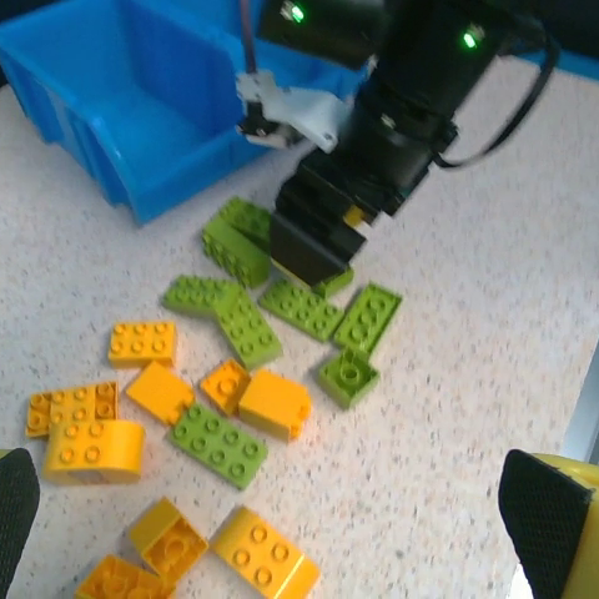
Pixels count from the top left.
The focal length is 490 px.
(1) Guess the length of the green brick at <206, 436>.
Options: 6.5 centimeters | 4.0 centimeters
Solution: 6.5 centimeters
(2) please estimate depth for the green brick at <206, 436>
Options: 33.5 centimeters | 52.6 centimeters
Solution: 33.5 centimeters
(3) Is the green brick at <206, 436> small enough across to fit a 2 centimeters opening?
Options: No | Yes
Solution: No
